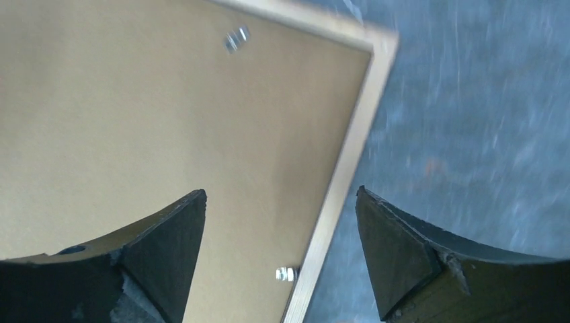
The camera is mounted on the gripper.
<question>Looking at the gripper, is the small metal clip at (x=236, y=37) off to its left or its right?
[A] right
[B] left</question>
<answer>[B] left</answer>
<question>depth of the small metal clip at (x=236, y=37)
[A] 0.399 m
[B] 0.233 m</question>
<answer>[B] 0.233 m</answer>
